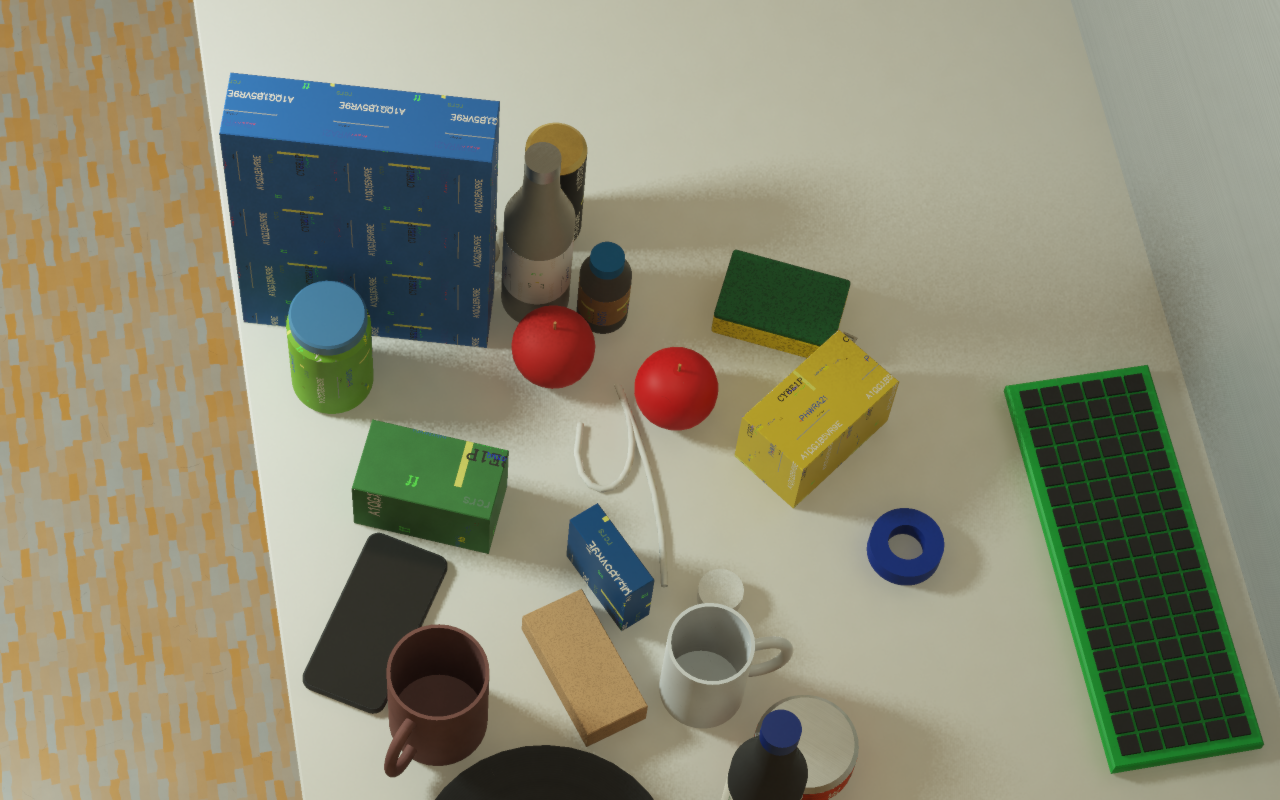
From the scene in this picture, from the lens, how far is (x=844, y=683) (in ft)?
7.851

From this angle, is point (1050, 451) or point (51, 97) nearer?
point (1050, 451)

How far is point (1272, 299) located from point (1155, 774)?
1.321 ft

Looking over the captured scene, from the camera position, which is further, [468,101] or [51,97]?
[51,97]

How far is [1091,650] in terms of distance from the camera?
7.889 feet

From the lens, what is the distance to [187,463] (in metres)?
3.181

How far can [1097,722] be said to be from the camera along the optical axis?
2.385m

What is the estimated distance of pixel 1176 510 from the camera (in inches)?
97.05

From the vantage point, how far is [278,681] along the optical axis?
3.071 m

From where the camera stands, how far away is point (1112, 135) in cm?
265.2

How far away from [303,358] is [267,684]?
764 millimetres

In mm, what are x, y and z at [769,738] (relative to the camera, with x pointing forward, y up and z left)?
(2121, -249, -95)

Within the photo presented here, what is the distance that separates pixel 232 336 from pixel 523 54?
737 mm

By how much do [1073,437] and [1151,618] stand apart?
0.176 meters

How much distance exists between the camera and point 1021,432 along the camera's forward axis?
8.182 feet

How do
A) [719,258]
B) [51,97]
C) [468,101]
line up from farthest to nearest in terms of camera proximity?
[51,97], [719,258], [468,101]

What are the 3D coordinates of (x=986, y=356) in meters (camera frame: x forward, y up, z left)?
(2.542, 0.038, -0.305)
